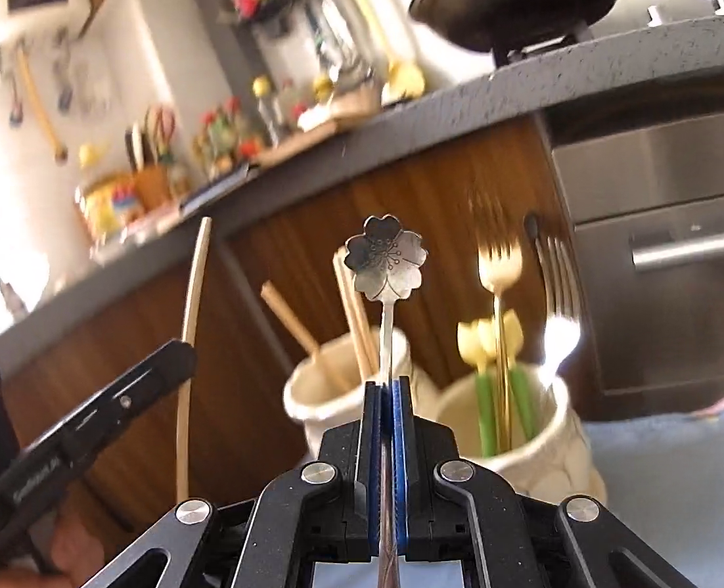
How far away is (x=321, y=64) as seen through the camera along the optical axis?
36.03 inches

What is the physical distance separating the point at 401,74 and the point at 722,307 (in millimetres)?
812

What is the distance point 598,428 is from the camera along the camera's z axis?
0.272 m

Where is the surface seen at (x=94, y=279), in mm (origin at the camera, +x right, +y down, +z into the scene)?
(-323, -17, 412)

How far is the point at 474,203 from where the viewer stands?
38.8cm

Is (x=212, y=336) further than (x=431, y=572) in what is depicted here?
Yes

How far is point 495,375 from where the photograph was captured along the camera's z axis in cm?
22.5

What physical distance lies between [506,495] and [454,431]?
0.165 metres

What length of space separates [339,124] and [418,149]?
0.263ft

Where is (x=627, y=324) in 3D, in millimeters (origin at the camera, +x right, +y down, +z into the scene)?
(278, 32, 358)

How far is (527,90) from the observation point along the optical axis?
0.933 feet

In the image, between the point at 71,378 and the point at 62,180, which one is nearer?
the point at 71,378

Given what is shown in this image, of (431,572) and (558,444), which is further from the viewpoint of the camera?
(431,572)

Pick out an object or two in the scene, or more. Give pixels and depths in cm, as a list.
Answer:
- flower-shaped bowl [384, 255]: 13.1 cm
- gold fork [498, 268]: 22.4 cm
- pale blue cloth [698, 491]: 17.4 cm
- silver fork [558, 313]: 20.1 cm

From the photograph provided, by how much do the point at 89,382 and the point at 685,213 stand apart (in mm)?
670

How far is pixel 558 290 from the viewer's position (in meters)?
0.201

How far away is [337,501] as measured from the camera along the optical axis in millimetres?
77

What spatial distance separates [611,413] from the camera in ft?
1.352
